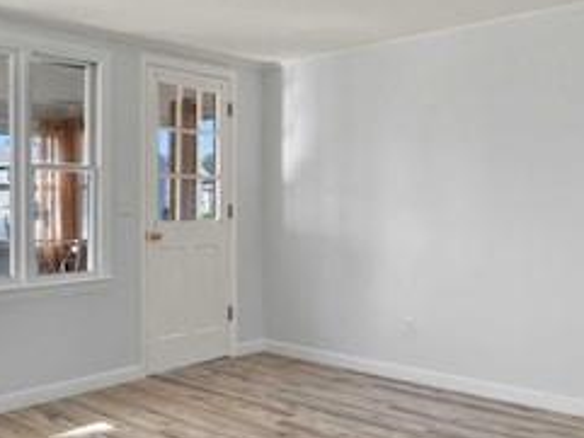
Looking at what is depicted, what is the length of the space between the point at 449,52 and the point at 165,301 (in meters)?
2.49

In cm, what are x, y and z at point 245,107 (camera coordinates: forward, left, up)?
(548, 40, 87)

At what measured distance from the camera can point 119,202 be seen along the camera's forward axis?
14.6ft

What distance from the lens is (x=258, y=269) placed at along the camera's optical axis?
5.60 metres

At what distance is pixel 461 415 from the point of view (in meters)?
4.17

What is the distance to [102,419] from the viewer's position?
12.1ft

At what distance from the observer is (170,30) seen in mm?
4321

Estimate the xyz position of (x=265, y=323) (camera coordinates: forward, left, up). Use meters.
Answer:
(5.63, 0.25, -0.85)

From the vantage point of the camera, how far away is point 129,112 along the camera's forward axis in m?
4.51

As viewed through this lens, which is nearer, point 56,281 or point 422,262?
point 56,281

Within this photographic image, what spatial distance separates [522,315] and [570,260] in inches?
17.0

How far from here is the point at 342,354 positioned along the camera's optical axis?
5196mm

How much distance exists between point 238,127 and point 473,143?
1720 millimetres

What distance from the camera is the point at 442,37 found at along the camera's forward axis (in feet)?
15.6

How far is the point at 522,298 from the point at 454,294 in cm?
41

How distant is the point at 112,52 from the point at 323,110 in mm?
1670

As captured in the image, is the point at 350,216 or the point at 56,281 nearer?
the point at 56,281

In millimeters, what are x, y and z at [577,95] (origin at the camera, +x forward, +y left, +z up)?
(4293, -1526, 684)

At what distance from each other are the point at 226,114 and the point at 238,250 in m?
1.05

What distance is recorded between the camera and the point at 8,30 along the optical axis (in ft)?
12.5
